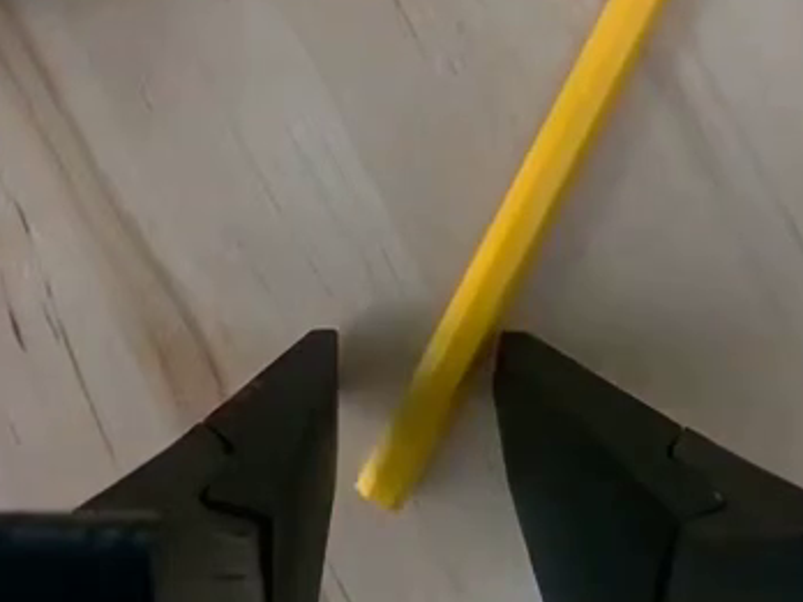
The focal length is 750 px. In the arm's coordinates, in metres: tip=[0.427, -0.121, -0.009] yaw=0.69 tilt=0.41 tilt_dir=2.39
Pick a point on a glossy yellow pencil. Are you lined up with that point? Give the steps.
Glossy yellow pencil: at (554, 190)
Where the gripper would land: (431, 370)
Gap right in the image ≈ 0.017 m
Gap up in the image ≈ 0.026 m
Image right, in the arm's axes = (cos(yaw), sin(yaw)) = (cos(0.69), sin(0.69)) = (0.771, 0.637)
Image up, in the arm's axes = (-sin(yaw), cos(yaw)) = (-0.637, 0.771)
Move = gap right * image right + gap up * image up = 0.017 * (0.771, 0.637) + 0.026 * (-0.637, 0.771) = (-0.003, 0.031) m
Target = tip + move = (0.427, -0.121) + (-0.003, 0.031) = (0.424, -0.090) m
Distance to move = sqrt((-0.003)^2 + 0.031^2) = 0.031 m
Lined up (within 0.02 m)? 0.031 >= 0.02, so no
